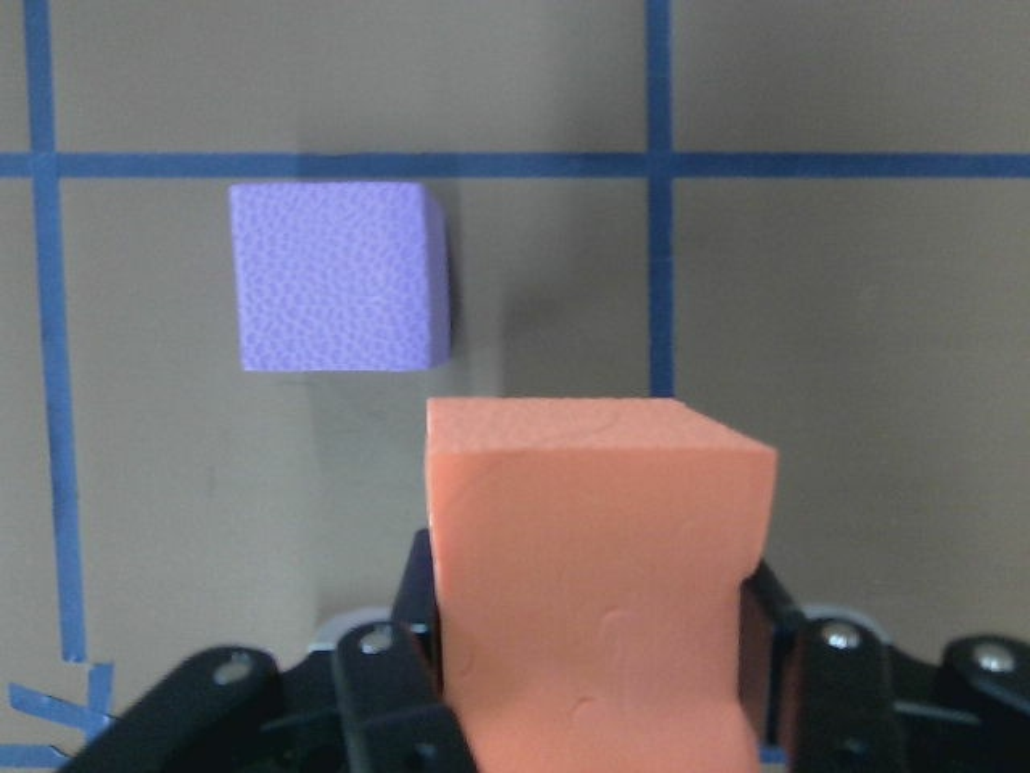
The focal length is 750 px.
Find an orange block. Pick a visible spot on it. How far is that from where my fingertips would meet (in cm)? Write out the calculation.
Where the fingertips would meet: at (582, 566), depth ≈ 15.9 cm
Orange block: at (599, 527), depth ≈ 12.6 cm
Forward = object depth − fingertip depth = 12.6 − 15.9 = -3.3 cm
Right of the fingertips ≈ 0.0 cm
Down from the fingertips ≈ -1.5 cm
Straight-line distance = √(forward² + right² + down²) = √((-3.3)² + 0.0² + (-1.5)²) = 3.6 cm
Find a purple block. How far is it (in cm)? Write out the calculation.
Pixel: (341, 261)
Edges: (339, 182), (339, 369)
Span in pixels = 369 − 182 = 187 px
True span ≈ 5.8 cm
Distance from the camera = focal length × true span / span in pixels = 750 × 5.8 / 187 = 23.3 cm
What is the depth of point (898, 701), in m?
0.098
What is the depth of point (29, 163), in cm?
29.2
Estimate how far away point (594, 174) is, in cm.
29.7
